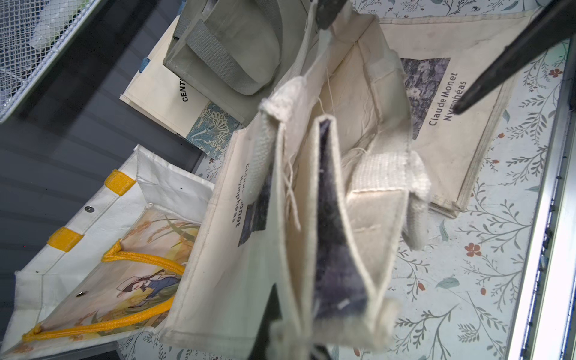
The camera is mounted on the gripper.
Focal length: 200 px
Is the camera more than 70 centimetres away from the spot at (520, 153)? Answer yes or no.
no
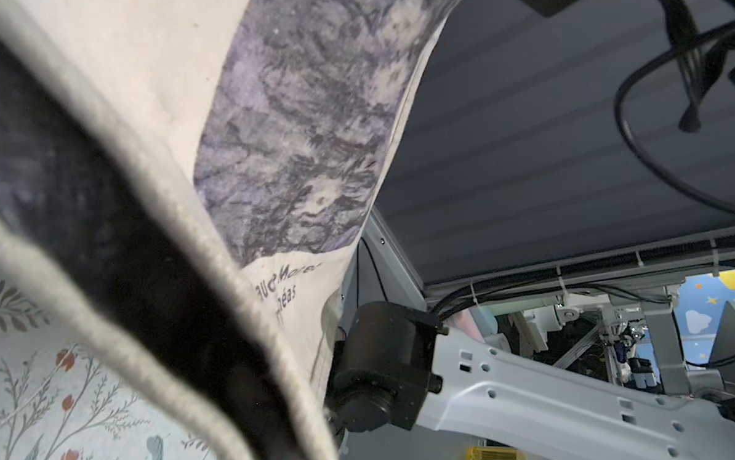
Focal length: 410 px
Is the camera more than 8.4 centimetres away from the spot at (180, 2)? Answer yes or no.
yes
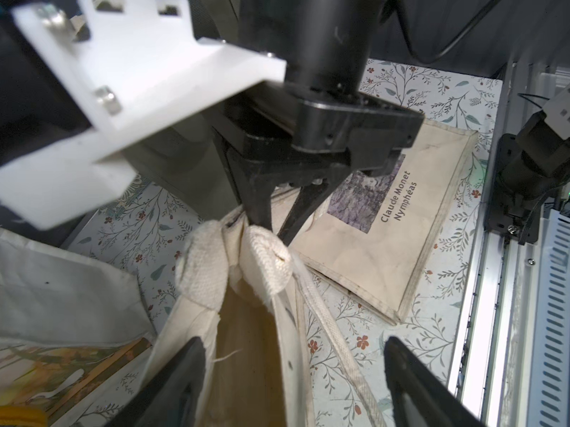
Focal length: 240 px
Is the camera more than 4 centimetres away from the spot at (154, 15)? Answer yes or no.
yes
